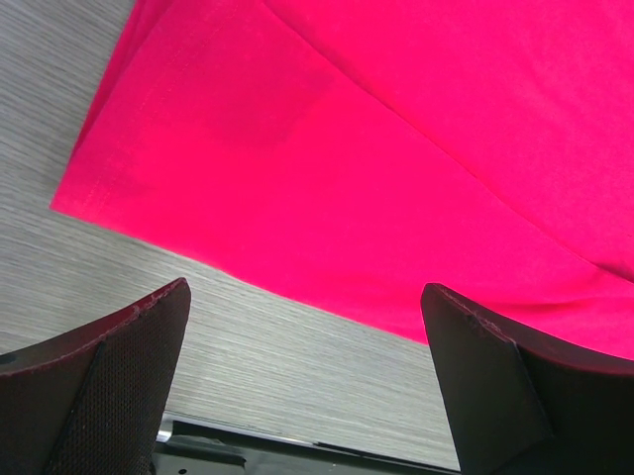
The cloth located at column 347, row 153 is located 10.5 cm from the end effector's fingertips.
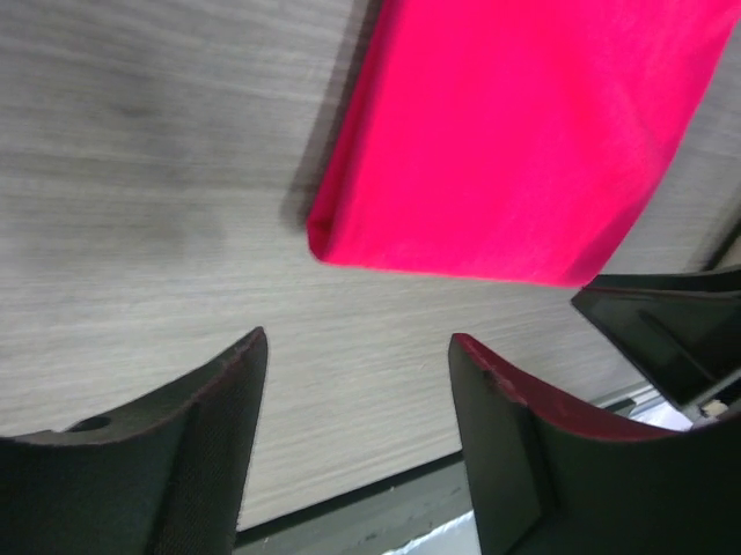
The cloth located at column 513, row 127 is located 11.5 cm from the end effector's fingertips.
